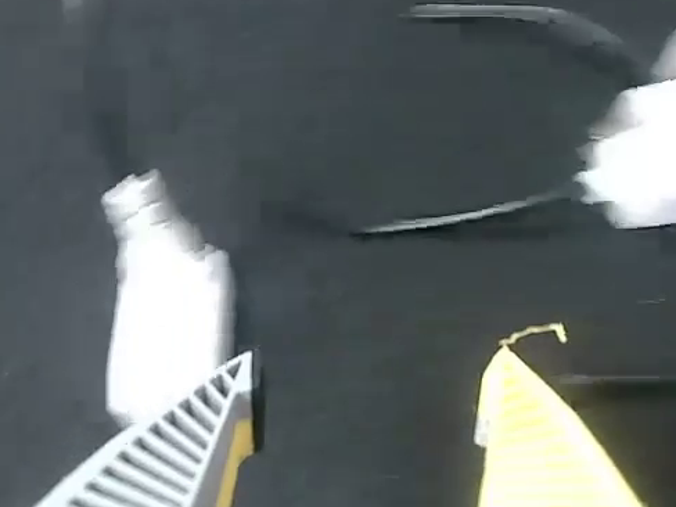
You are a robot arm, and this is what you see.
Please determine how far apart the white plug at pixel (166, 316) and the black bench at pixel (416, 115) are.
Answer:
Approximately 126 millimetres
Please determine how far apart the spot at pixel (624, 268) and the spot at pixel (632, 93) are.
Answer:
Approximately 62 millimetres
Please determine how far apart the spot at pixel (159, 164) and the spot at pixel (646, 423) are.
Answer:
Approximately 189 millimetres
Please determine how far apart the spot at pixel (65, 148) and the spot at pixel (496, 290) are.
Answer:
Approximately 182 millimetres
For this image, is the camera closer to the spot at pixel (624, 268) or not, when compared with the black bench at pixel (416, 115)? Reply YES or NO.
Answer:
YES
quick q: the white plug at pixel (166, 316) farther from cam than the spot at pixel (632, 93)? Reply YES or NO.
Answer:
NO
